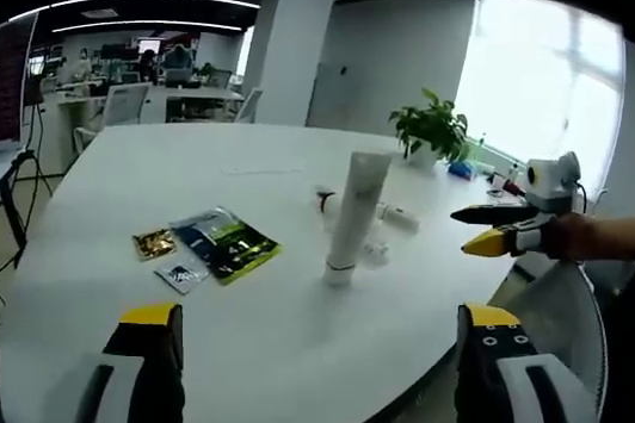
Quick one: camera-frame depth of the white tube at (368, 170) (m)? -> 0.273 m
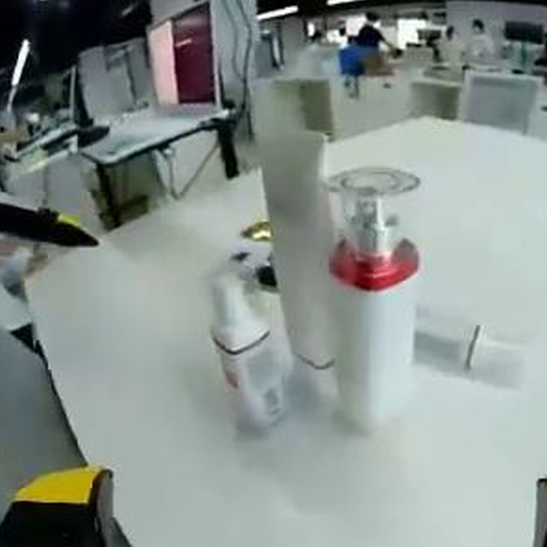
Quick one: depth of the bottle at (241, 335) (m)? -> 0.211 m
